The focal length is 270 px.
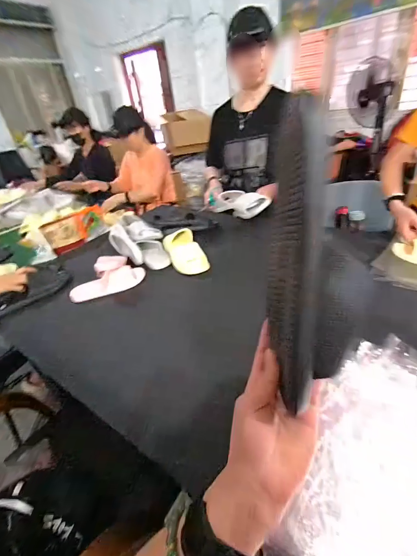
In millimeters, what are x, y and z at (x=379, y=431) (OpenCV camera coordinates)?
(253, 227, 398)

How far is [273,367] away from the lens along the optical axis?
0.25 metres

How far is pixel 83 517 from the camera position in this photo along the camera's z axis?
2.108 feet

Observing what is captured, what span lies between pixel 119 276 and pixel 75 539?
655mm

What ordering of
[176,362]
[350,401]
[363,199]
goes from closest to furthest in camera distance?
[350,401]
[176,362]
[363,199]

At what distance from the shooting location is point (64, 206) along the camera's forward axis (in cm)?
180.2

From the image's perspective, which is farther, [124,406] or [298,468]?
[124,406]

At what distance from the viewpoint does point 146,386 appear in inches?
35.34

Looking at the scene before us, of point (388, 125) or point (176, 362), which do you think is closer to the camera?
point (176, 362)

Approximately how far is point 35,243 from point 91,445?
118.3cm

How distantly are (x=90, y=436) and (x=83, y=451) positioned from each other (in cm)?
3.5

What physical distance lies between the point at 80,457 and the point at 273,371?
71.7 cm

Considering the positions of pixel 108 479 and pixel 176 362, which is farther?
pixel 176 362

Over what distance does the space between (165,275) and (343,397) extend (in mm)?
659

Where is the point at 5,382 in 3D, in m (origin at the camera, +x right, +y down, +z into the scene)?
(-0.876, 0.450, 1.174)

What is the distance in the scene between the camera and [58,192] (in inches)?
71.09

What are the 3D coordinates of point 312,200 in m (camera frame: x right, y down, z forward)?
(0.718, -0.543, 1.813)

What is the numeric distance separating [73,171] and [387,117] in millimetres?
2785

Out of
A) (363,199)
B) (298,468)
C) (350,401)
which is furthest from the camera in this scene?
(363,199)

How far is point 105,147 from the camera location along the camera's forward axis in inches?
95.43

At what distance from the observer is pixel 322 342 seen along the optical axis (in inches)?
8.11

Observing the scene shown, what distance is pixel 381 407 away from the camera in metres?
0.42

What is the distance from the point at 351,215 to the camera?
1.52m
